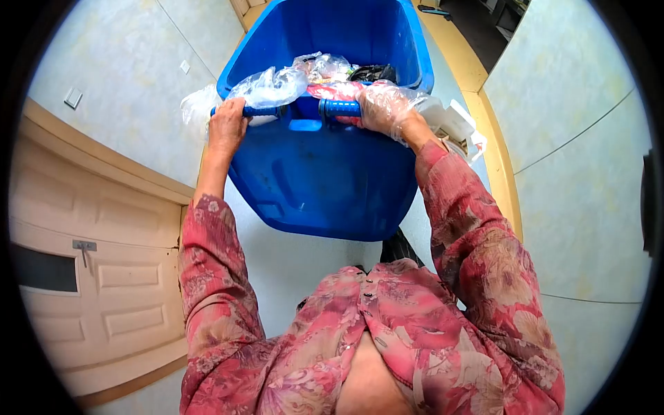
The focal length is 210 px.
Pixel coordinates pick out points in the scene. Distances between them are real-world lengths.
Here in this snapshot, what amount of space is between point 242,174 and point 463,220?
0.611 meters

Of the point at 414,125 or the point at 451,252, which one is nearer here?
the point at 451,252

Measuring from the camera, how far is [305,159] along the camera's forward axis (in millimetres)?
551

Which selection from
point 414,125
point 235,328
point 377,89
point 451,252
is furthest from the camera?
point 377,89

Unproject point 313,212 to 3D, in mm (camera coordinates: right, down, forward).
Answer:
(-75, 33, 818)

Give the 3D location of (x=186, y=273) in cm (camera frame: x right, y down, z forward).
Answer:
(-19.3, 9.1, 21.9)

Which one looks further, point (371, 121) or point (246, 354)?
point (371, 121)

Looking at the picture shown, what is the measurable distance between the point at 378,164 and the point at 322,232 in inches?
19.57

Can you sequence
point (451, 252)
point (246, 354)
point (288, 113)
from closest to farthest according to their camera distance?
point (246, 354)
point (451, 252)
point (288, 113)

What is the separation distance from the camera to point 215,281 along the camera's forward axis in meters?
0.221

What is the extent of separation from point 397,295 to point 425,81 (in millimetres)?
430

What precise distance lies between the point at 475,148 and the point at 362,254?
3.131ft

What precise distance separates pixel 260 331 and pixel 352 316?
0.133 metres

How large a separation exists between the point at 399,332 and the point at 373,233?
0.689 metres

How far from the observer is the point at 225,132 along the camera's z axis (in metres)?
0.322

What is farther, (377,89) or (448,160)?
(377,89)

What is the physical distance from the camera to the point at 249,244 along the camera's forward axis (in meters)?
1.345

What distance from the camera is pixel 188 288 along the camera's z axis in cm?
21.2

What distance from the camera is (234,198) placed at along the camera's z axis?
125.0 cm

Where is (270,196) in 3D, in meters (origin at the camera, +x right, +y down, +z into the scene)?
(-0.230, -0.025, 0.755)

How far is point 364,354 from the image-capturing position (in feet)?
0.558

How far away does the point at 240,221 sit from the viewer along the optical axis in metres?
1.298

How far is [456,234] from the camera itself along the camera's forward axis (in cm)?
25.1
